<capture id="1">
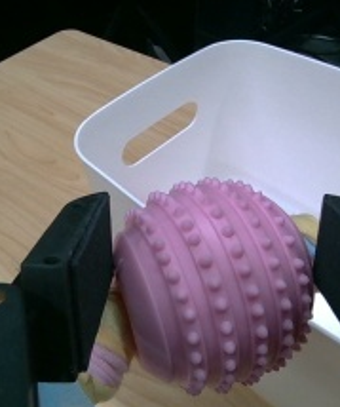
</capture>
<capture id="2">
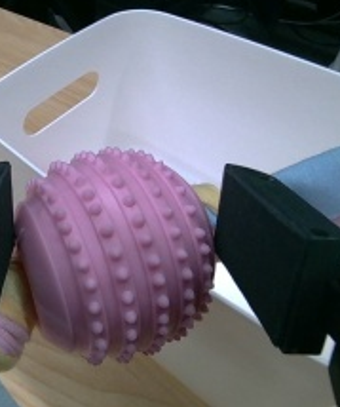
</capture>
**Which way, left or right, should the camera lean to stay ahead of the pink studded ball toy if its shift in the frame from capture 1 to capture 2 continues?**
Left.

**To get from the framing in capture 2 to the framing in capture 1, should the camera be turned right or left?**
Left.

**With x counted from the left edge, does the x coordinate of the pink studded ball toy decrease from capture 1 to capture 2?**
Yes.

